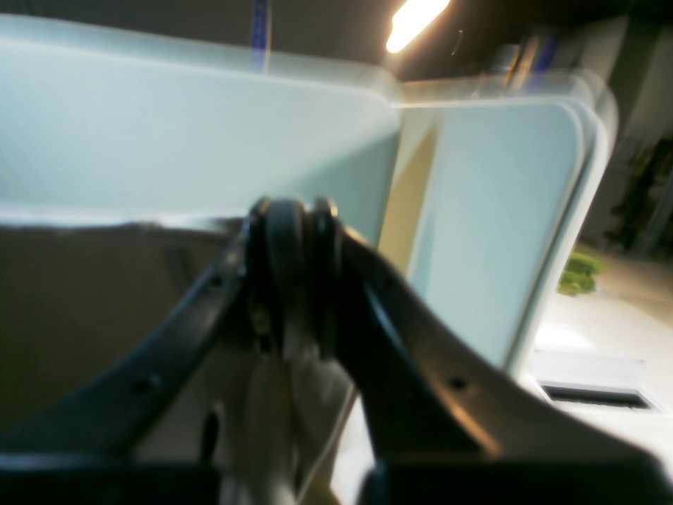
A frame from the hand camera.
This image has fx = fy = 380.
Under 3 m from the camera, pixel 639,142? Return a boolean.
False
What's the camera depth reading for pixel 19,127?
About 0.571 m
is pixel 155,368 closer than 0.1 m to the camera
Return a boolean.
True
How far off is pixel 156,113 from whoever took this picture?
About 0.588 m
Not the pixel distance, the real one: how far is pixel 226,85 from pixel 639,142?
About 4.281 m
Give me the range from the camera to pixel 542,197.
About 0.396 m
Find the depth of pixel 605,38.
About 3.469 m
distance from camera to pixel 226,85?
About 0.587 m
